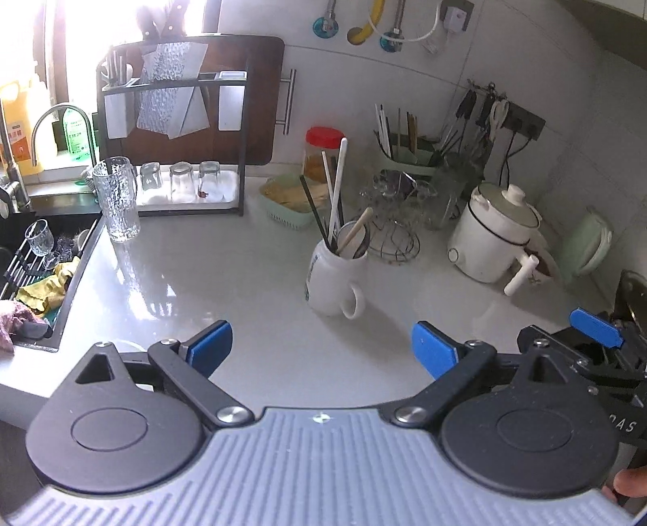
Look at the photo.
The scene depth at point (163, 215) is 61.5 centimetres.
From the look of it, the utensils at (335, 215) are 44.2 centimetres from the camera.
The Euclidean distance from the white counter at (227, 283) to the utensils at (335, 215) measures 23.2 centimetres.
